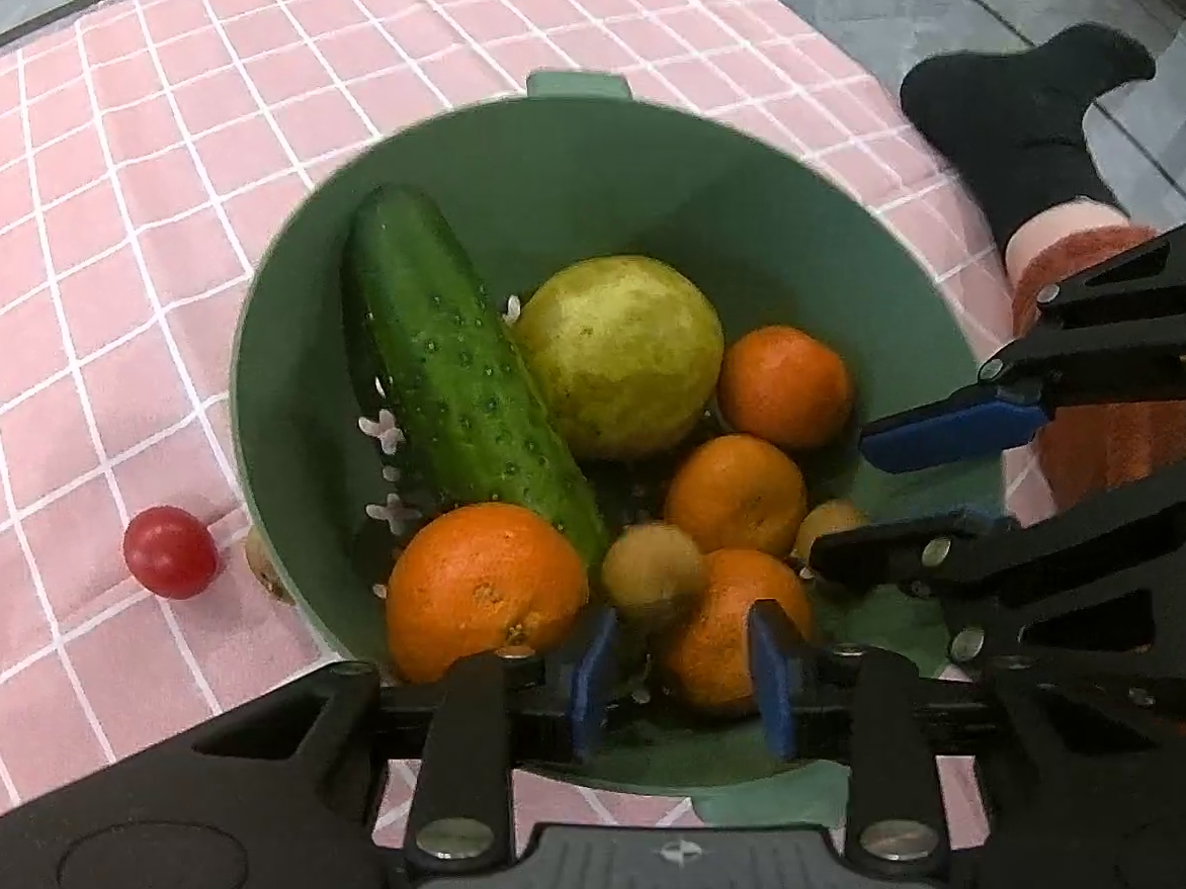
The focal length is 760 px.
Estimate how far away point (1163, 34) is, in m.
2.52
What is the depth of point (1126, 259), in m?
0.17
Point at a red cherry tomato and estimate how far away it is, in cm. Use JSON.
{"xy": [171, 551], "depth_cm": 16.7}
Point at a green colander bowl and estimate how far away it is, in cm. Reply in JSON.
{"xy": [778, 190], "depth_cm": 23.1}
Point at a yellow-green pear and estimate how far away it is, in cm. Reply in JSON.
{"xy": [621, 352], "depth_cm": 19.4}
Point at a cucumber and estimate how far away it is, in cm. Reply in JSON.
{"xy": [454, 372], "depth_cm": 17.1}
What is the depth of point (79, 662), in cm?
16.0
